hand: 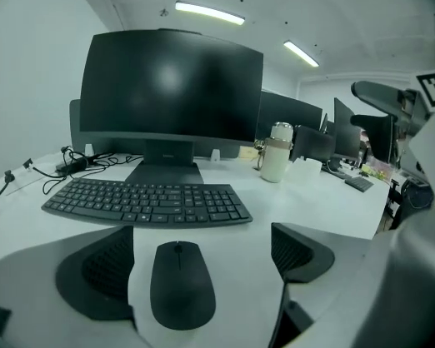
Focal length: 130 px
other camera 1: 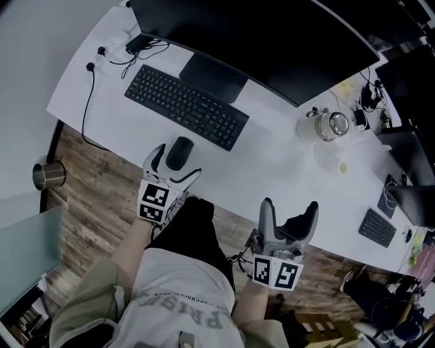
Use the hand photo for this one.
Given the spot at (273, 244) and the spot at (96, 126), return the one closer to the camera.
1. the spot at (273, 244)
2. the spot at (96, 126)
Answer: 1. the spot at (273, 244)
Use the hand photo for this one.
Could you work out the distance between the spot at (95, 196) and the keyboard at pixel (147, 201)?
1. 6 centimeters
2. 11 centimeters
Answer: 2. 11 centimeters
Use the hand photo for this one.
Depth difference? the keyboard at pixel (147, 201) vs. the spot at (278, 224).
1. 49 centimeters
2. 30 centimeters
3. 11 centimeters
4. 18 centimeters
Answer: 3. 11 centimeters
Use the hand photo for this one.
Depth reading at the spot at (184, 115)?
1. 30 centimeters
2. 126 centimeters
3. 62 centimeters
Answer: 1. 30 centimeters
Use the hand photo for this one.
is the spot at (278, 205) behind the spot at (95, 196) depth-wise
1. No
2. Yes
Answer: 2. Yes
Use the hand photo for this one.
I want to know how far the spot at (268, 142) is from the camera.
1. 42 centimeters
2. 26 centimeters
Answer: 1. 42 centimeters
